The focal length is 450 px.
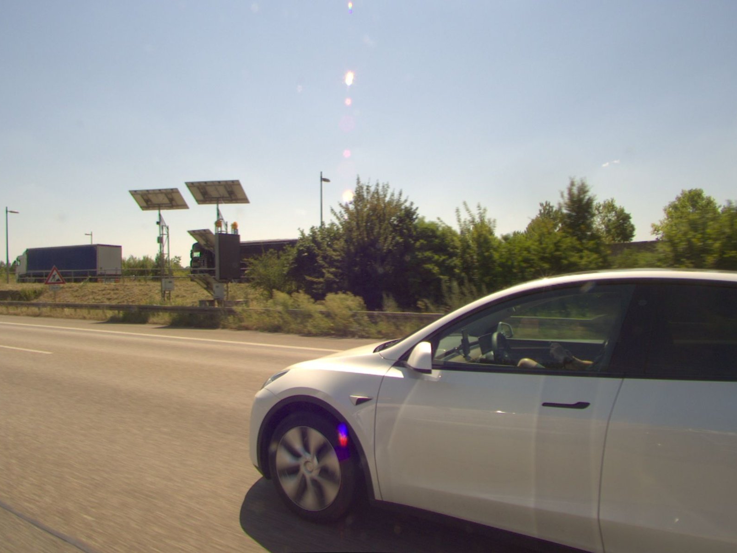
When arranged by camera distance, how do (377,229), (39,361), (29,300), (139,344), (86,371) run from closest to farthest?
1. (86,371)
2. (39,361)
3. (139,344)
4. (377,229)
5. (29,300)

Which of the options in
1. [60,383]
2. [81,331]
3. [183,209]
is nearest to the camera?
[60,383]

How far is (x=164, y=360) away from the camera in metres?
9.45

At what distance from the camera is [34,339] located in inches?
515

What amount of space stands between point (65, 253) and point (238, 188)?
3539 cm

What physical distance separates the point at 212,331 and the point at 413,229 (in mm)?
9547

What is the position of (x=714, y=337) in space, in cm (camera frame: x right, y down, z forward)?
(168, 29, 231)

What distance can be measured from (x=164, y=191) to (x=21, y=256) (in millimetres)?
39797

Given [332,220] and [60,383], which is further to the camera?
[332,220]

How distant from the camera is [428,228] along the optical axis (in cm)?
1981

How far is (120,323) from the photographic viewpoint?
19.3 meters

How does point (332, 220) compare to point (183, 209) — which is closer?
point (332, 220)

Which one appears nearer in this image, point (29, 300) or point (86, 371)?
point (86, 371)

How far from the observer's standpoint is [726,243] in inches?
509

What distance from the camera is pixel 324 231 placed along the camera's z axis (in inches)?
869

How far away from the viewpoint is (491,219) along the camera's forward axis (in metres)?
18.6

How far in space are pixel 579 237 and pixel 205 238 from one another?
1651 centimetres

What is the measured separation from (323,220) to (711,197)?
52.2 m

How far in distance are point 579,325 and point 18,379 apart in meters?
8.64

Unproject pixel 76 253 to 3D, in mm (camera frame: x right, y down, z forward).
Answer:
(-29761, -2229, 44379)

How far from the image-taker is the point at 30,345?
37.9 feet

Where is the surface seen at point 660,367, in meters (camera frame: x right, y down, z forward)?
(2.14, 0.64, 3.45)

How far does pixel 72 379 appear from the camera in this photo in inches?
289
